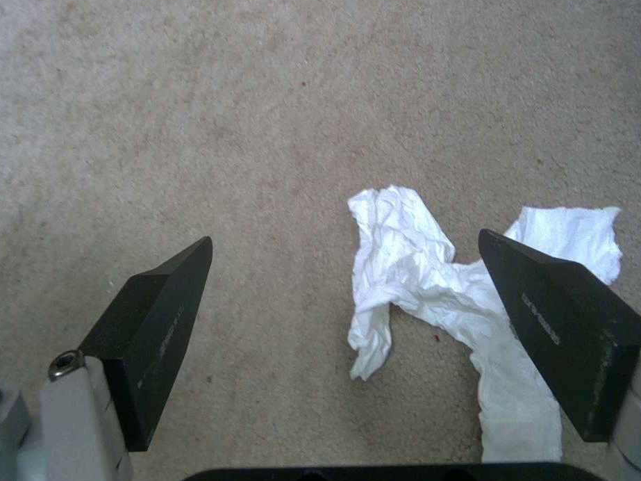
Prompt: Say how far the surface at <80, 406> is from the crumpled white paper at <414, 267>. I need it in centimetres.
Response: around 16.9cm

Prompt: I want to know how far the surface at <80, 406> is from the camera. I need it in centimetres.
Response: around 6.6cm

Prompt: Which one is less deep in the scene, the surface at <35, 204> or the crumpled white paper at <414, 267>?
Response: the crumpled white paper at <414, 267>

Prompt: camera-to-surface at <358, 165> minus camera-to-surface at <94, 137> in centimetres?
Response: around -4.5cm

